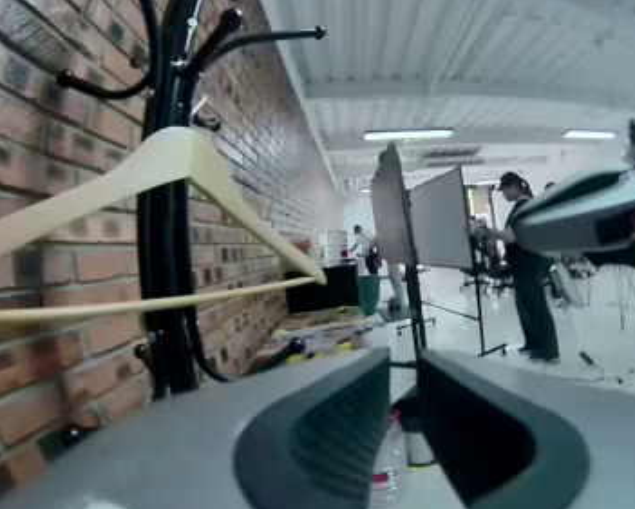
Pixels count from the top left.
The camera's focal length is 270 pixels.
The spot at 263,149 lies at roughly 1.4 m from the camera.
The depth of the spot at 597,218 is 0.1 m.
A string stretched from the spot at 588,0 to the spot at 263,149 would measure 2.7 m.
From the lens, the spot at 511,185 is about 1.7 m away.
